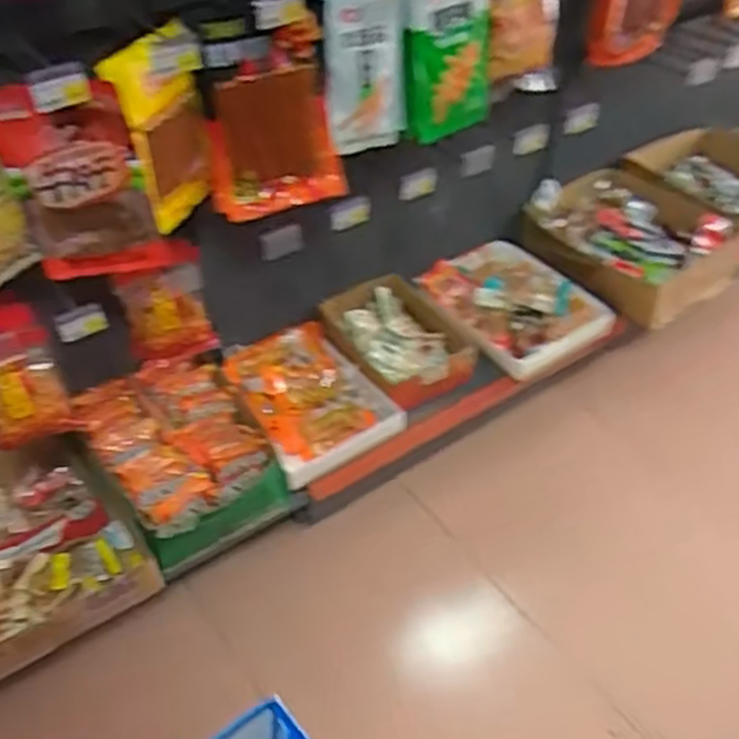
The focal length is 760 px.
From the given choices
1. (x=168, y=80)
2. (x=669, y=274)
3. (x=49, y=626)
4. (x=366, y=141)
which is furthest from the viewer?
(x=669, y=274)

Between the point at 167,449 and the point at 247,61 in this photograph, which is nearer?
the point at 247,61

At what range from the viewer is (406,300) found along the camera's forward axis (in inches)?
66.72

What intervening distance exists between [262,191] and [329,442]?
469 mm

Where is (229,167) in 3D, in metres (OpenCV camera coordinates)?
(-0.220, -0.305, 1.261)

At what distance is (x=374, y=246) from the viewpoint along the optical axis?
1.83 meters

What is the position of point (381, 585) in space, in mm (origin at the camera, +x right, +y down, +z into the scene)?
(35, 636, 2157)

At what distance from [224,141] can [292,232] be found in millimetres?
165

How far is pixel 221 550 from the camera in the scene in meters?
1.37

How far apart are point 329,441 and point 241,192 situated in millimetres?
474

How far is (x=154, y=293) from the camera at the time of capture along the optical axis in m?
1.27

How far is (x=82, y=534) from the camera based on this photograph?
51.65 inches

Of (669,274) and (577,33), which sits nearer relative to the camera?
(577,33)

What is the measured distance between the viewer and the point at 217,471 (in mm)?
1293

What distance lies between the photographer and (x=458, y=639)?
6.977 feet

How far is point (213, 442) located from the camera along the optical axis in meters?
1.33

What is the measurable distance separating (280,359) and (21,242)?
605 millimetres

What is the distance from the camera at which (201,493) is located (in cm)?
126.5

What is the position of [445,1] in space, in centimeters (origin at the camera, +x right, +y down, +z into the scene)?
(11.2, -53.3, 123.3)

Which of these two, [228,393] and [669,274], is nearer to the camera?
[228,393]

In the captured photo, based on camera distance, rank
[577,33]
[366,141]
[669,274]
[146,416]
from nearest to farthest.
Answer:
[366,141], [146,416], [577,33], [669,274]

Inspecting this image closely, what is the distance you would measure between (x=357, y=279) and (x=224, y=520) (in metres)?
0.77

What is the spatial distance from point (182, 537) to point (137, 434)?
0.21 meters
